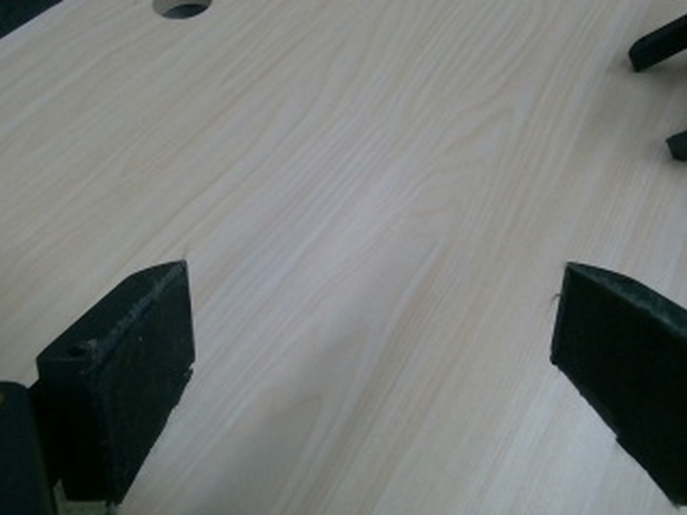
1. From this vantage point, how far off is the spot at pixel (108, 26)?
Estimated at 0.365 m.
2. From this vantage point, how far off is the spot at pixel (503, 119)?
Estimated at 0.327 m.
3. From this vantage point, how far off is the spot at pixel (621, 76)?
Estimated at 0.352 m.
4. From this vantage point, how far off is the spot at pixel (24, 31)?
Estimated at 0.361 m.
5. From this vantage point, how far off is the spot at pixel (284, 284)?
Estimated at 0.259 m.
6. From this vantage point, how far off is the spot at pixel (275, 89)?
Estimated at 0.335 m.
